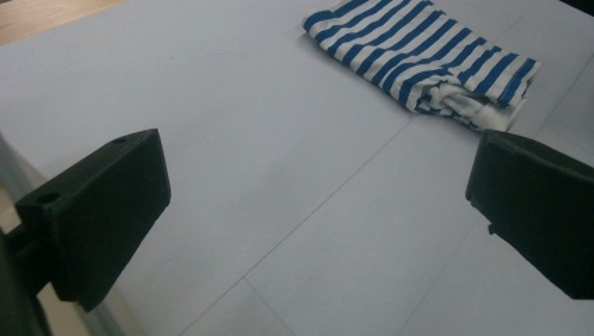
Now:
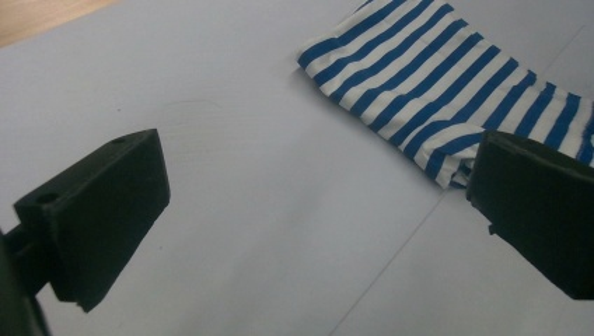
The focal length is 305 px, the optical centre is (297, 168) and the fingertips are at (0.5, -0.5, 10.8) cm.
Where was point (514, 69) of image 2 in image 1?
[467, 34]
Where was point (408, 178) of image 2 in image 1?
[384, 108]
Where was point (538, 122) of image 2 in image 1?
[482, 67]
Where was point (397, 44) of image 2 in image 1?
[379, 17]
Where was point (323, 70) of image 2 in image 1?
[322, 31]
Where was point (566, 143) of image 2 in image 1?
[500, 78]
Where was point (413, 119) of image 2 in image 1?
[389, 62]
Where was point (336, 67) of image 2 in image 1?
[332, 31]
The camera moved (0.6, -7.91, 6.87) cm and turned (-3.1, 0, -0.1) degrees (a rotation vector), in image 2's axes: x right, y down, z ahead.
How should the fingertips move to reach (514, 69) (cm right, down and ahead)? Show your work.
In image 1: (467, 34)
Lens distortion: small
Corrected for the turn = (467, 34) rotated by (3.1, 0, 0.1) degrees = (472, 14)
Disparity in y = 14 - 69 = -55 px
Pixels from centre = 14 - 168 = -154 px
Depth = (focal length * move down - pixels from centre * move ahead) / disparity = (305 * (-7.91) - (-154) * 6.87) / (-55) = (-2412.55 - (-1057.98)) / (-55) = -1354.57 / (-55) = 24.6 cm
Right of the camera: about 17.8 cm
Down from the camera: about -8.1 cm
Offset = (right, down, depth) - fingertips = (17.8, -8.1, 24.6) - (0.5, -0.5, 10.8) = (17.3, -7.6, 13.8) cm
Would closing now pinch that exact spot? no
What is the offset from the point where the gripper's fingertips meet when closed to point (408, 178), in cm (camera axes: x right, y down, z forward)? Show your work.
In image 1: (384, 108)
Lens distortion: small
Corrected for the turn = (384, 108) rotated by (3.1, 0, 0.1) degrees = (385, 91)
Disparity in y = 91 - 178 = -87 px
Pixels from centre = 91 - 168 = -77 px
Depth = (focal length * move down - pixels from centre * move ahead) / disparity = (305 * (-7.91) - (-77) * 6.87) / (-87) = (-2412.55 - (-528.99)) / (-87) = -1883.56 / (-87) = 21.7 cm
Right of the camera = (x - centre x) * depth / focal length = (408 - 297) * 21.7 / 305 = 7.9 cm
Down from the camera = (y - centre y) * depth / focal length = (178 - 168) * 21.7 / 305 = 0.7 cm
Offset = (right, down, depth) - fingertips = (7.9, 0.7, 21.7) - (0.5, -0.5, 10.8) = (7.4, 1.2, 10.9) cm
Would closing now pinch that exact spot? no
